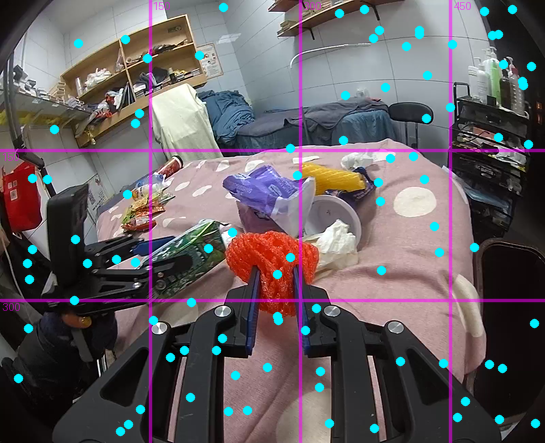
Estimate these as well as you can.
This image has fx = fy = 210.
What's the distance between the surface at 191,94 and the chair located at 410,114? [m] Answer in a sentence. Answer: The distance is about 1.68 m.
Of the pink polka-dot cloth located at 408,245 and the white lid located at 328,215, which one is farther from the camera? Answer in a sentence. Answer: The white lid is more distant.
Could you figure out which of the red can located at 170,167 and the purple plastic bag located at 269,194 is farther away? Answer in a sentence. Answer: The red can lies farther out.
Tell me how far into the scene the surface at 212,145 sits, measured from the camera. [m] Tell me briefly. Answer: Looks like 1.61 m.
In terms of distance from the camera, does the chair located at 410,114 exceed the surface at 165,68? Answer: No.
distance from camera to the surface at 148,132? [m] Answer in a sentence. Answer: The depth is 1.75 m.
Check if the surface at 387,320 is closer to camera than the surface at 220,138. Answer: Yes.
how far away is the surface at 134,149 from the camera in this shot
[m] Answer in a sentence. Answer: I'd estimate 1.73 m.
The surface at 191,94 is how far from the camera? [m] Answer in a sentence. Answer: Its depth is about 1.46 m.
